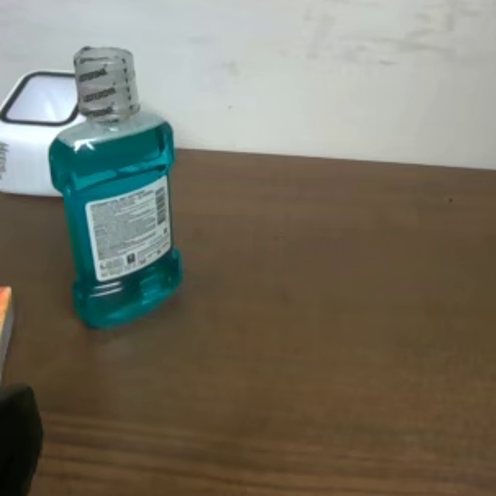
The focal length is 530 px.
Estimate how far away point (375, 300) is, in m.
0.400
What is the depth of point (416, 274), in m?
0.432
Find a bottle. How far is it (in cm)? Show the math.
Location: (112, 154)
Endpoints: (105, 48), (122, 322)
Size in pixels = sqrt((122 - 105)**2 + (322 - 48)**2) = 275 px
Physical size ~ 17.4 cm
Distance from the camera = focal length * physical size / size in pixels = 530 * 17.4 / 275 = 33.5 cm
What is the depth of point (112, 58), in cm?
28.9
